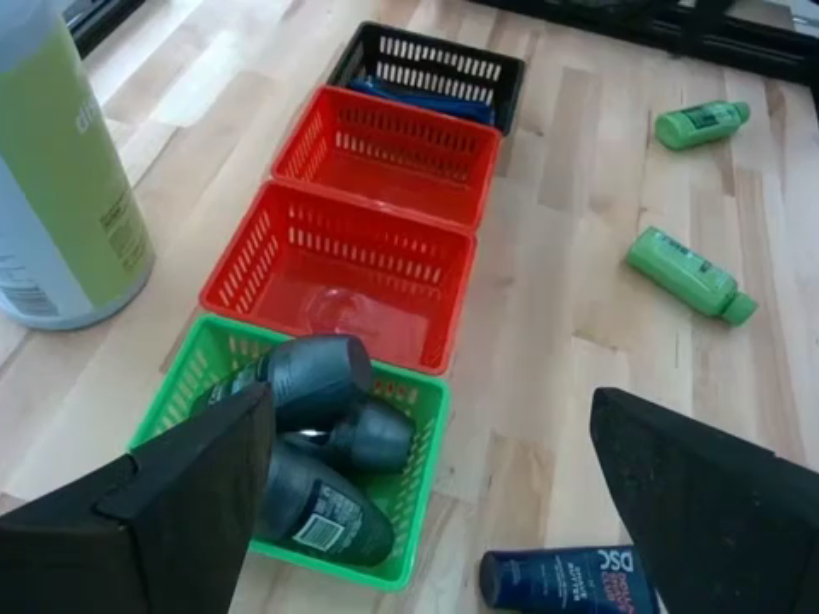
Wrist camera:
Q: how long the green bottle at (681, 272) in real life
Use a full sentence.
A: Judging from the image, the green bottle at (681, 272) is about 0.097 m long.
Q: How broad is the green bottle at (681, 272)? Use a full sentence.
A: The green bottle at (681, 272) has a width of 0.034 m.
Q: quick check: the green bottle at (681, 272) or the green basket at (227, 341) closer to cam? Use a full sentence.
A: Between the green bottle at (681, 272) and the green basket at (227, 341), the lens is nearest to the green basket.
